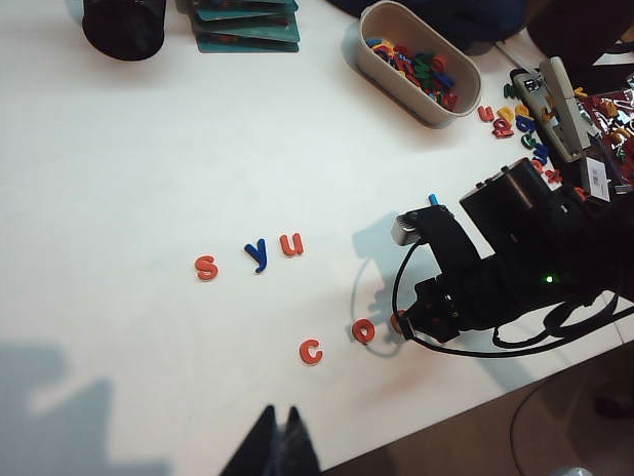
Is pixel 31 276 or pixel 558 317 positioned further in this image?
pixel 31 276

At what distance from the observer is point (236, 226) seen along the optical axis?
1.622ft

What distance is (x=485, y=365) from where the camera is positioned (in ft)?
1.769

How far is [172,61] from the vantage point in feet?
1.761

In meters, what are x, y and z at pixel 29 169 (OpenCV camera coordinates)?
(-0.269, -0.064, 0.443)

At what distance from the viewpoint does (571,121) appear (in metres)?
0.688

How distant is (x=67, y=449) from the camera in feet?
1.239

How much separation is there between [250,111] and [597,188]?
529mm

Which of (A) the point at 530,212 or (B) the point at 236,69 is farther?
(B) the point at 236,69

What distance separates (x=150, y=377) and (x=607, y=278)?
1.205ft

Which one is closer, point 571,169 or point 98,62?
point 98,62

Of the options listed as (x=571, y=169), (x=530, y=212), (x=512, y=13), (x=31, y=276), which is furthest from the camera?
(x=571, y=169)

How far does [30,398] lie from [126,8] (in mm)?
376

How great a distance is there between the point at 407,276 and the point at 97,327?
12.92 inches

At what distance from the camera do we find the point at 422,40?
0.653 metres

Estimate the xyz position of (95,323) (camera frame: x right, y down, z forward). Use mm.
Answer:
(-195, 76, 417)

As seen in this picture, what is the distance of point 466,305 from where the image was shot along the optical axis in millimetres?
414

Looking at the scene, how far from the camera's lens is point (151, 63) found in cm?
52.6

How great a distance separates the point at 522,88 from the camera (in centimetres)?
72.9

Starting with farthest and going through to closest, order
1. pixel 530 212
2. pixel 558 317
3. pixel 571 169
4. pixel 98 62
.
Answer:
pixel 571 169, pixel 98 62, pixel 558 317, pixel 530 212

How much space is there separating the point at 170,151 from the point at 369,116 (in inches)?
10.27

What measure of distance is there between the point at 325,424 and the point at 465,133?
0.442m

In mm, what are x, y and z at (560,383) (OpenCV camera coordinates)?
(746, 445, 1421)
